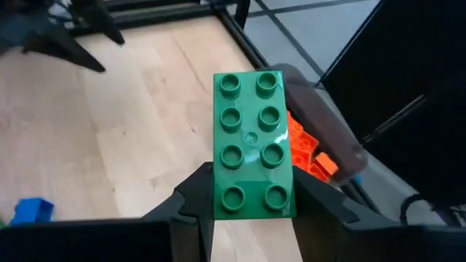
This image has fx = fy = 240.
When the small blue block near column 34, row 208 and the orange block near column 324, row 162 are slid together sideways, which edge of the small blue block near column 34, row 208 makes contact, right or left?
right
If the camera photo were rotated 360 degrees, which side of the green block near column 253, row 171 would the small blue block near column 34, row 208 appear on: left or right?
left
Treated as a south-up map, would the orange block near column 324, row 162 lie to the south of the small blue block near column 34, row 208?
yes
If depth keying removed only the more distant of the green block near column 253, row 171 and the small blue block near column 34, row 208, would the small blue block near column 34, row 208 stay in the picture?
no
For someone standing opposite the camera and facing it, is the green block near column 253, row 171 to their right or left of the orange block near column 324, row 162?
right
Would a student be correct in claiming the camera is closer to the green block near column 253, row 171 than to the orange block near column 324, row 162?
yes
